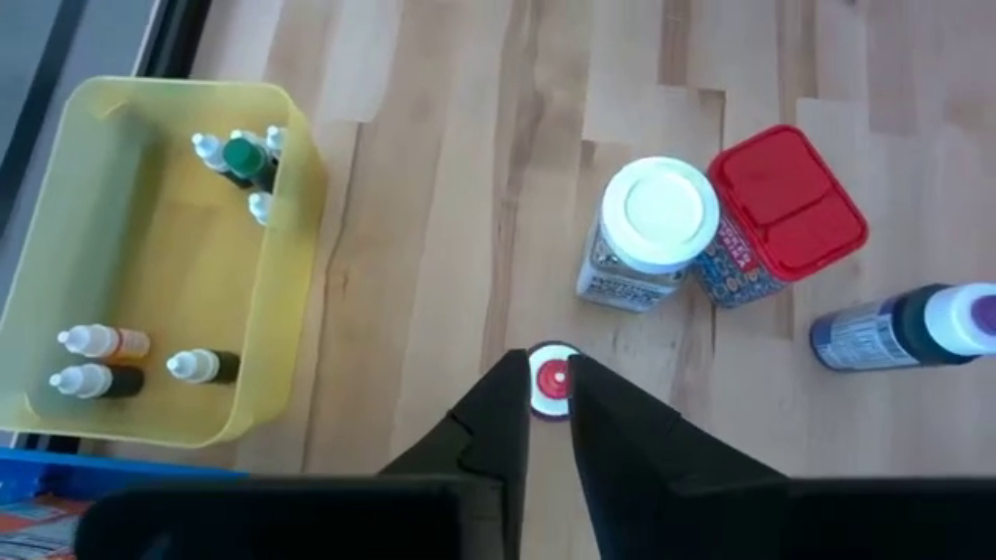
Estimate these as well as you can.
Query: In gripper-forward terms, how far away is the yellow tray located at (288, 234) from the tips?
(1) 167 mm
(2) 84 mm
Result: (1) 167 mm
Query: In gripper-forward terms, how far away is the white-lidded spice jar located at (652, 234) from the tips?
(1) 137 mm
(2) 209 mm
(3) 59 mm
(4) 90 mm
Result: (4) 90 mm
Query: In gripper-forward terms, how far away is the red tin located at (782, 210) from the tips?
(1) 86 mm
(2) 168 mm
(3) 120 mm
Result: (3) 120 mm
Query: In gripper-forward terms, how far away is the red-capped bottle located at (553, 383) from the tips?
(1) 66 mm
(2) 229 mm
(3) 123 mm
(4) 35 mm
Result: (1) 66 mm
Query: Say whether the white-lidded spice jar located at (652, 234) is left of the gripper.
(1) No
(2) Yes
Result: (1) No
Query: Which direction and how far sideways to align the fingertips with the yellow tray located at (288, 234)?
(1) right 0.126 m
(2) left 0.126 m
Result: (2) left 0.126 m
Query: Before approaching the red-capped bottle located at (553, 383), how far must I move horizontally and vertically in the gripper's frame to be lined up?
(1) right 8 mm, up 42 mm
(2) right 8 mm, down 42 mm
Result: (2) right 8 mm, down 42 mm
